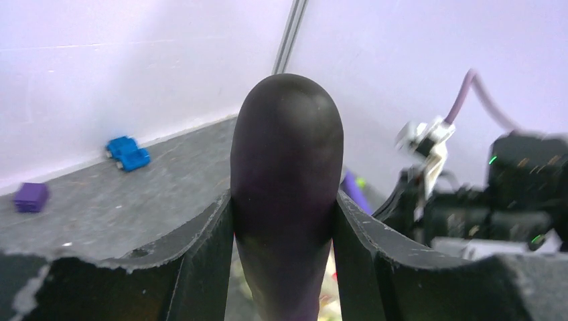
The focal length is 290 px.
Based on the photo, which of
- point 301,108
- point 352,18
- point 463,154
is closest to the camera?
point 301,108

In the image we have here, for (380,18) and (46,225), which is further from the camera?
(380,18)

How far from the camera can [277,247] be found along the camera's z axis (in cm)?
12.2

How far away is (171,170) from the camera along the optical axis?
0.64m

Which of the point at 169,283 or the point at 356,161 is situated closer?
the point at 169,283

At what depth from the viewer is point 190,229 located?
94mm

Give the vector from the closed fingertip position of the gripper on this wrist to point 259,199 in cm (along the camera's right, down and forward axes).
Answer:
(-1.0, -0.3, -3.4)

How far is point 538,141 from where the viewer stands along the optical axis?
0.885 ft

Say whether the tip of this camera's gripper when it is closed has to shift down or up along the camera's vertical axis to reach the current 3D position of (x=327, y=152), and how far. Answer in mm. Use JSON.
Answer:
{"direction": "up", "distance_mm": 22}

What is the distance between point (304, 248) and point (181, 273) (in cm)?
6.8

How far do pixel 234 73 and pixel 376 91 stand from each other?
38.2 centimetres

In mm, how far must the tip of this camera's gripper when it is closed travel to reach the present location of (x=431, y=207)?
223

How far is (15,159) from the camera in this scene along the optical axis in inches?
19.63

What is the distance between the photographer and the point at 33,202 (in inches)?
18.48

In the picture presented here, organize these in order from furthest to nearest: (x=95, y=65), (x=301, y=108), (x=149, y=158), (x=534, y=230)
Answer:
(x=149, y=158) > (x=95, y=65) > (x=534, y=230) > (x=301, y=108)

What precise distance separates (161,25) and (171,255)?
1.971ft

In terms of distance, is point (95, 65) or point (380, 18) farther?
point (380, 18)

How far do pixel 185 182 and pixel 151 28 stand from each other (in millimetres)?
313

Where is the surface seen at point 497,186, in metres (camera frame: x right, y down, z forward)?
(0.210, 0.026, 0.288)

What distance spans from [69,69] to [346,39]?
1.999 feet

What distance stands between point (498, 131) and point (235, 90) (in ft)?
2.16

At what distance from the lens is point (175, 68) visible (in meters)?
0.64

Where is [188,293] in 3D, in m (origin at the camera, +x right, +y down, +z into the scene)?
(-0.024, 0.031, 0.068)

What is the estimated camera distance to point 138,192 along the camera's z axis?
1.894ft

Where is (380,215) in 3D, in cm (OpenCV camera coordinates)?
(11.7, 6.9, 36.9)

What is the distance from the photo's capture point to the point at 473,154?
0.66 m

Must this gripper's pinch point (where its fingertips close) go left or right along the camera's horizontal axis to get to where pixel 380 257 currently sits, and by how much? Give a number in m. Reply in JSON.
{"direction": "right", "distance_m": 0.023}
